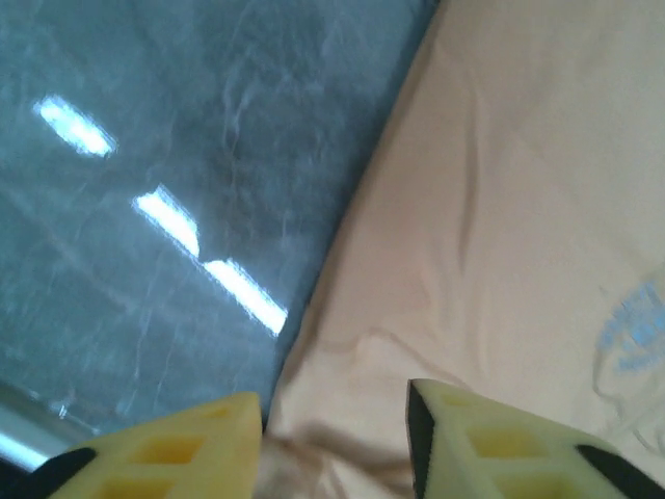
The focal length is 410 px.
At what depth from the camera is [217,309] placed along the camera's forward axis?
0.134 m

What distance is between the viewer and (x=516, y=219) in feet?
0.444

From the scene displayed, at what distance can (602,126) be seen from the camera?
12.6cm

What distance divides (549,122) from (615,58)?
2.4 cm

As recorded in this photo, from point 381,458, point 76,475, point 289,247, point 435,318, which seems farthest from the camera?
point 381,458

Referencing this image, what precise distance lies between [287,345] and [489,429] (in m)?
0.088

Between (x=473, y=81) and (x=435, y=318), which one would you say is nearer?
(x=473, y=81)

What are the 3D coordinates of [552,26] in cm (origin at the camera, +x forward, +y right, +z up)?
(11.1, 6.2, 6.1)

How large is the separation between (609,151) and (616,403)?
0.402 ft

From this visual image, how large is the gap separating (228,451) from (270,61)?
9.0 centimetres

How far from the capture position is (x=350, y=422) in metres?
0.164

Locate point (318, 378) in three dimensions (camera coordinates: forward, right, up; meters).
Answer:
(0.152, -0.003, -0.048)

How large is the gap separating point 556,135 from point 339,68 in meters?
0.071

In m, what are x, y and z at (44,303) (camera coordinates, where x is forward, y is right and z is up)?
(0.124, -0.087, -0.016)

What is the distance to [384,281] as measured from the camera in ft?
0.453

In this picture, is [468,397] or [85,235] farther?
[85,235]

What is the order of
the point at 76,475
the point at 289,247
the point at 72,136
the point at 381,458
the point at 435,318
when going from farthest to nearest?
the point at 381,458 → the point at 435,318 → the point at 289,247 → the point at 72,136 → the point at 76,475

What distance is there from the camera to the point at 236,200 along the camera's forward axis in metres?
0.119

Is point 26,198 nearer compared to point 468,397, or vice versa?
point 468,397

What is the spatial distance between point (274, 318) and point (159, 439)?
2.82 inches

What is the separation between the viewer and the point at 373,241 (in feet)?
0.430

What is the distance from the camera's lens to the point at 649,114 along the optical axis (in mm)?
127

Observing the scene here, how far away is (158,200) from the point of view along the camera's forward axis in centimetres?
11.6
